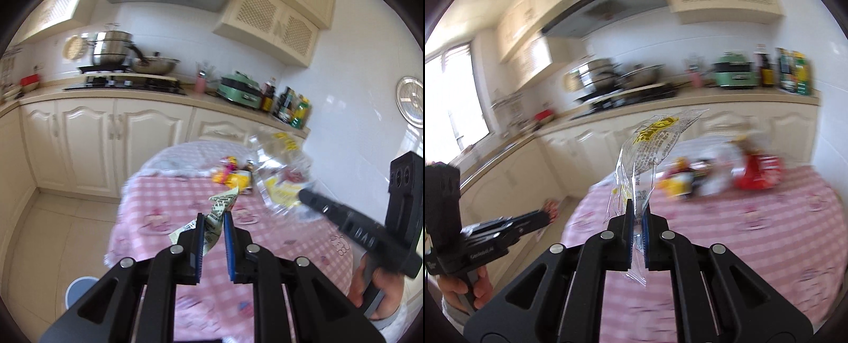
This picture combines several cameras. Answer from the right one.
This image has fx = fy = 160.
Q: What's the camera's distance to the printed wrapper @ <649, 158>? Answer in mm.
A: 137 millimeters
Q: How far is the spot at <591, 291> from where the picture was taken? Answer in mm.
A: 44 millimeters
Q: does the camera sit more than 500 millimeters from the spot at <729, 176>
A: no
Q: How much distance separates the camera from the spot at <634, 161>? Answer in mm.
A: 140 millimeters
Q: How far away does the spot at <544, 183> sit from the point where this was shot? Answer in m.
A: 1.270 meters
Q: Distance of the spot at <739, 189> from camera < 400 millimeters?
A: yes
